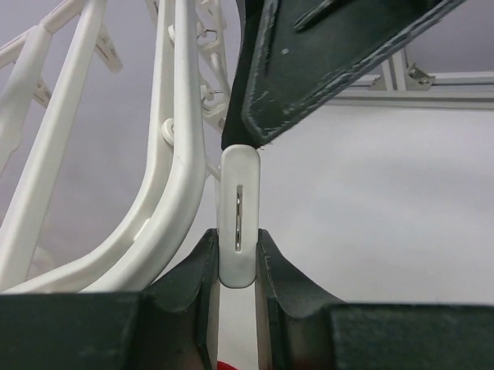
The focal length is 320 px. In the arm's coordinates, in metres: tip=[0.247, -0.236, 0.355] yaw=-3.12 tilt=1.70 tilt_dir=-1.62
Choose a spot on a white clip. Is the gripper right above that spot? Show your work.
White clip: at (237, 220)
Going straight down, the gripper lands at: (238, 238)
Offset right in the picture ≈ 0.012 m
Offset up in the picture ≈ -0.012 m, ignoring height (the point only appears above the landing spot because of the viewpoint)
Picture right, in the arm's axes = (cos(yaw), sin(yaw)) = (cos(-3.12), sin(-3.12)) = (-1.000, -0.022)
Picture up, in the arm's axes = (-sin(yaw), cos(yaw)) = (0.022, -1.000)
Move = offset right * picture right + offset up * picture up = 0.012 * (-1.000, -0.022) + (-0.012) * (0.022, -1.000) = (-0.012, 0.012) m
Target = tip + move = (0.247, -0.236) + (-0.012, 0.012) = (0.235, -0.224) m
Length of the move = sqrt((-0.012)^2 + 0.012^2) = 0.017 m
Lined up (within 0.02 m)? 0.017 < 0.02, so yes
